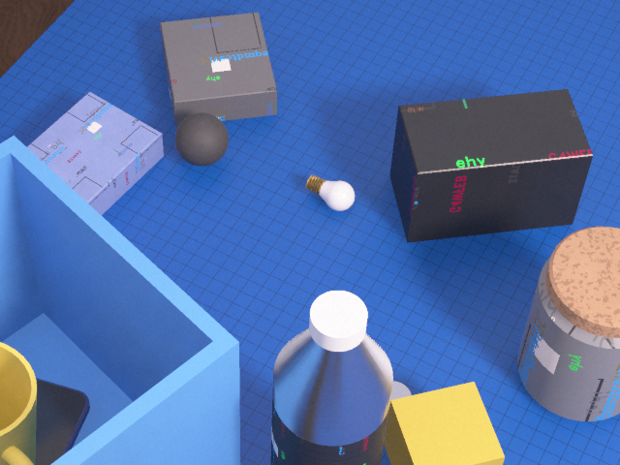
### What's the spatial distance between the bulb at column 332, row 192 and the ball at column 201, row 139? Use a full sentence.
The distance separating the bulb at column 332, row 192 and the ball at column 201, row 139 is roughly 10.3 cm.

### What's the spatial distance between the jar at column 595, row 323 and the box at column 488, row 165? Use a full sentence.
The distance separating the jar at column 595, row 323 and the box at column 488, row 165 is roughly 16.1 cm.

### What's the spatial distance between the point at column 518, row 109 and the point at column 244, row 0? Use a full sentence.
The distance separating the point at column 518, row 109 and the point at column 244, row 0 is roughly 28.6 cm.

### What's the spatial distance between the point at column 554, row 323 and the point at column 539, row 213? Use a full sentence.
The distance separating the point at column 554, row 323 and the point at column 539, row 213 is roughly 16.4 cm.

